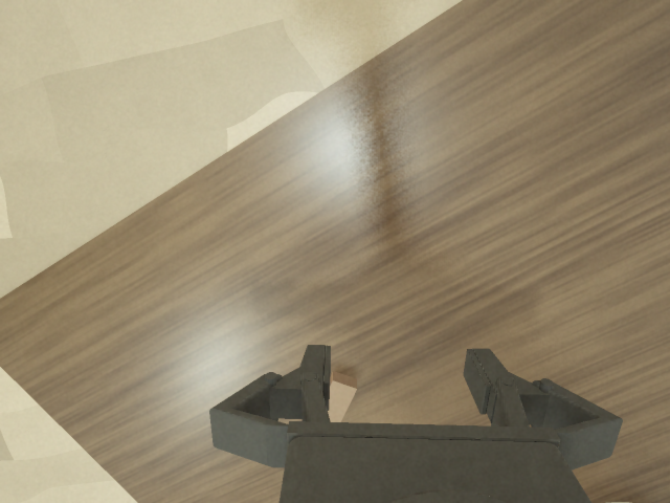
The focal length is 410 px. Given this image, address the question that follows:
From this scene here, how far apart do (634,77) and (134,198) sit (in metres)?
0.27

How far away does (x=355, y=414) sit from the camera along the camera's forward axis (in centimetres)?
27.9

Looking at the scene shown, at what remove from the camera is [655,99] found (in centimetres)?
20.7

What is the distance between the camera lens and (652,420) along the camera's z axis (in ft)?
0.90

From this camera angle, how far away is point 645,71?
0.20 meters

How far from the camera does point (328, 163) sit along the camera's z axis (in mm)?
222

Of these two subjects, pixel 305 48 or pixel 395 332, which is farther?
pixel 395 332

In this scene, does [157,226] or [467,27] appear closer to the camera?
[467,27]

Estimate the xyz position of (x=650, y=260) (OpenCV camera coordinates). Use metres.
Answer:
(0.181, 0.005, 0.236)

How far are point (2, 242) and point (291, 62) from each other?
201 mm

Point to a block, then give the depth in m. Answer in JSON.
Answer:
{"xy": [340, 395], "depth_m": 0.262}

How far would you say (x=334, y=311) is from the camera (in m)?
0.25

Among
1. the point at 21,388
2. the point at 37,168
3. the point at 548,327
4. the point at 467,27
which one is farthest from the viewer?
the point at 21,388

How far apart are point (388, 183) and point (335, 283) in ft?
0.22

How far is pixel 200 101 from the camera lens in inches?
8.42

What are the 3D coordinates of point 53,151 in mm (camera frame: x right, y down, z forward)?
(-154, -55, 225)

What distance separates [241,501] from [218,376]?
0.369 feet

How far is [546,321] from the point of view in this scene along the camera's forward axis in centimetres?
25.1
